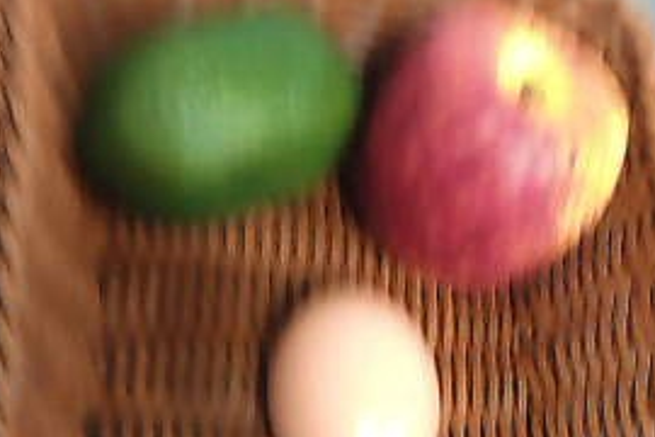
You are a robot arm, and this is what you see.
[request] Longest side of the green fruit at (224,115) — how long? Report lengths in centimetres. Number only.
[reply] 7.6
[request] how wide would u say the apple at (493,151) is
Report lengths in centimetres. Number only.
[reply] 6.9
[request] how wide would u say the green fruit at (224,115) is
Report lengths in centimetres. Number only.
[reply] 4.8
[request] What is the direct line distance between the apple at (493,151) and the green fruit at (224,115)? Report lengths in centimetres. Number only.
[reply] 6.8
